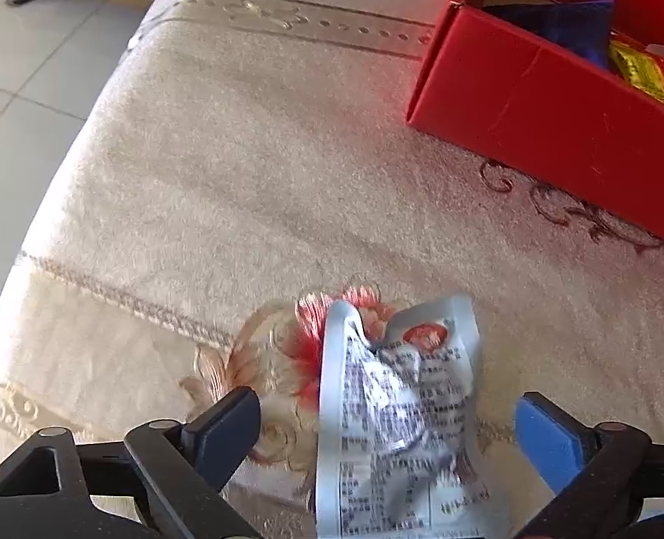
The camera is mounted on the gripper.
The distance between the lens and the spot at pixel (x=468, y=189) is 20.7 centimeters.
From where the picture was taken, the spot at pixel (x=36, y=225) is about 17.7 centimeters away.
The spot at pixel (x=585, y=449) lies at roughly 9.2 centimeters from the camera.
By my estimate, the spot at pixel (x=660, y=189) is 18.6 centimeters from the camera.
The distance from the camera to the spot at pixel (x=465, y=111) is 19.5 centimeters.
